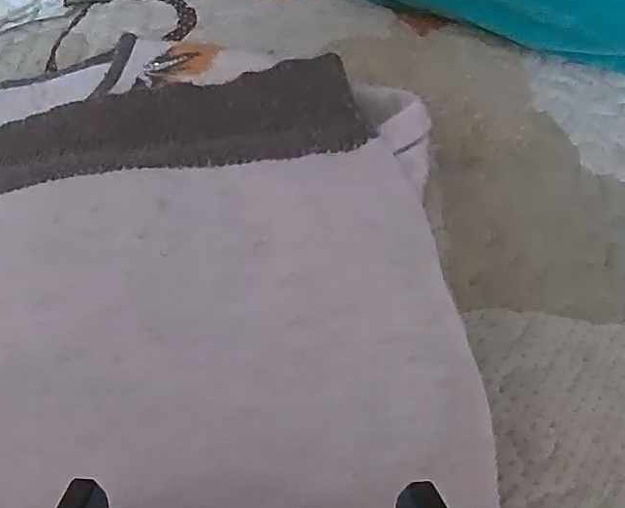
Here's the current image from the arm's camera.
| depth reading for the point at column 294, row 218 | 210 millimetres |
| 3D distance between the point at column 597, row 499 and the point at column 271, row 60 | 244 millimetres |
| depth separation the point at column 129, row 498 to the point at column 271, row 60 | 148 millimetres |
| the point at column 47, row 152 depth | 256 millimetres |
